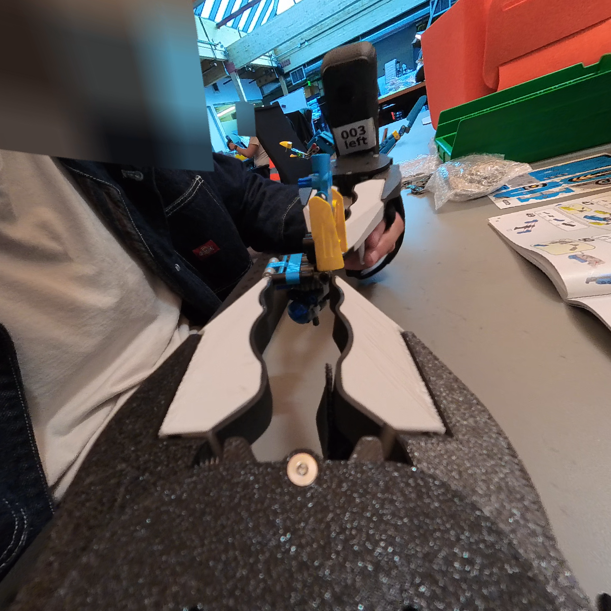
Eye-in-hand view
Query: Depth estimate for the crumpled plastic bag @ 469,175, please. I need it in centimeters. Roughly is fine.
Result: 40 centimeters
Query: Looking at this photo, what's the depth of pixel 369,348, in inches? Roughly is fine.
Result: 3 inches
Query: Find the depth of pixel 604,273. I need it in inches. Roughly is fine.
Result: 8 inches
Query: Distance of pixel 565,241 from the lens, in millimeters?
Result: 249 millimeters
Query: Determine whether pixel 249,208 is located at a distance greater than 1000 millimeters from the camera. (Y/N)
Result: N
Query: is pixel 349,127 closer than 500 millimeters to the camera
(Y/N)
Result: Y
